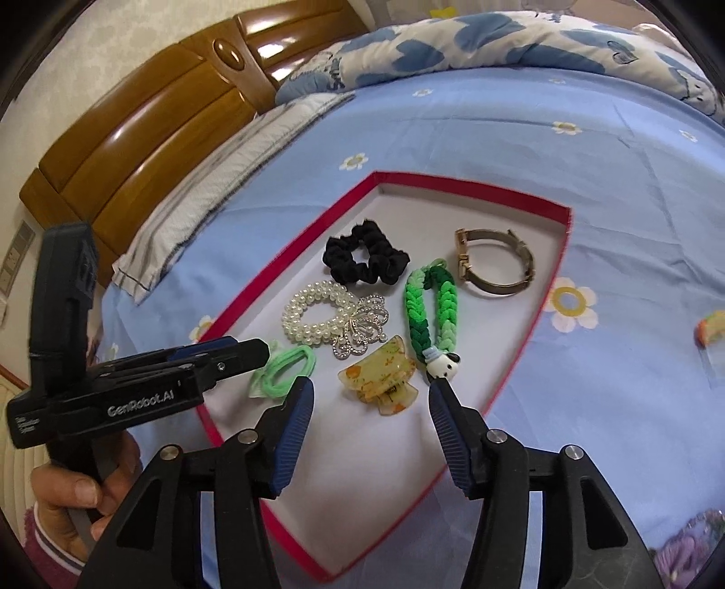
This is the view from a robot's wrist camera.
Depth-wise, the red-rimmed white tray at x=517, y=200 or the spot at x=453, y=411: which comes first? When the red-rimmed white tray at x=517, y=200 and the spot at x=453, y=411 are compared by distance to the camera, the closer is the spot at x=453, y=411.
In terms of distance to the camera, which is greater: the silver butterfly at x=326, y=317 or the spot at x=447, y=506? Between the silver butterfly at x=326, y=317 and the spot at x=447, y=506, the object deeper in the scene is the silver butterfly at x=326, y=317.
Do you think the spot at x=471, y=222 or the spot at x=569, y=327 is closer to the camera? In the depth comparison of the spot at x=471, y=222 and the spot at x=569, y=327, the closer one is the spot at x=569, y=327.
How far is the panda charm at x=435, y=313 located from the red-rimmed white tray at x=517, y=200? The vector from the panda charm at x=435, y=313 to the red-rimmed white tray at x=517, y=200 has a length of 12.3cm.
Work out how far the panda charm at x=435, y=313 is from the camera's viewpoint. From where the picture was taken, the panda charm at x=435, y=313 is about 18.4cm away.
Which of the gold watch at x=496, y=263 and the spot at x=539, y=372 is at the front, depth-wise? Comparing how far the gold watch at x=496, y=263 and the spot at x=539, y=372 are from the camera, the nearer is the spot at x=539, y=372.
